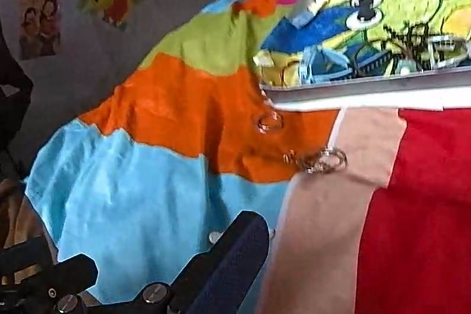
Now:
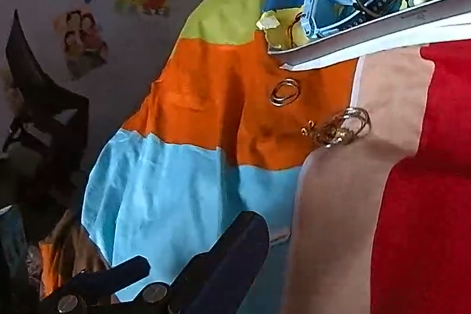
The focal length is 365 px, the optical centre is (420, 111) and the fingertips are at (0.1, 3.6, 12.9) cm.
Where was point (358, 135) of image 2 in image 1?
[335, 169]
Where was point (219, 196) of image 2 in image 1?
[203, 195]
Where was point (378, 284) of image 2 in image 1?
[360, 277]
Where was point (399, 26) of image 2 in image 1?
[381, 89]
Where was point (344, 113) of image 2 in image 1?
[322, 149]
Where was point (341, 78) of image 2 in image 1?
[321, 122]
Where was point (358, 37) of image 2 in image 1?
[345, 91]
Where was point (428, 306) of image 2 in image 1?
[403, 295]
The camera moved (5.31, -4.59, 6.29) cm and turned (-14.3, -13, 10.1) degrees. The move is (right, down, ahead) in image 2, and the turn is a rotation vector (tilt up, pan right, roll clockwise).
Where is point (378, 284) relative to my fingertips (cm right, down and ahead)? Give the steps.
In image 1: (360, 277)
Lens distortion: noticeable, but triangulation still works here
With the camera's turn undone = (360, 277) rotated by (14.3, 13, -10.1) degrees = (465, 176)
Shift in y = 176 - 284 = -108 px
Pixels from centre = 176 - 111 = 65 px
Depth = (focal length * move down - pixels from centre * move ahead) / shift = (365 * (-4.59) - 65 * 6.29) / (-108) = (-1675.35 - 408.85) / (-108) = -2084.2 / (-108) = 19.3 cm
Right of the camera ~ -2.4 cm
Down from the camera ~ 10.0 cm
Offset = (right, down, depth) - fingertips = (-2.4, 10.0, 19.3) - (0.1, 3.6, 12.9) = (-2.5, 6.4, 6.4) cm
Would closing now pinch that exact spot? no
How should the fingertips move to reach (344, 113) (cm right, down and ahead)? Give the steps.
In image 1: (322, 149)
Lens distortion: small
With the camera's turn undone = (322, 149) rotated by (14.3, 13, -10.1) degrees = (407, 67)
Shift in x = 407 - 344 = 63 px
Pixels from centre = 407 - 420 = -13 px
Depth = (focal length * move right - pixels from centre * move ahead) / shift = (365 * 5.31 - (-13) * 6.29) / 63 = (1938.15 - (-81.77)) / 63 = 2019.92 / 63 = 32.1 cm
Right of the camera = (x - centre x) * depth / focal length = (344 - 420) * 32.1 / 365 = -6.7 cm
Down from the camera = (y - centre y) * depth / focal length = (113 - 111) * 32.1 / 365 = 0.2 cm
Offset = (right, down, depth) - fingertips = (-6.7, 0.2, 32.1) - (0.1, 3.6, 12.9) = (-6.8, -3.4, 19.2) cm
Would closing now pinch that exact spot? no
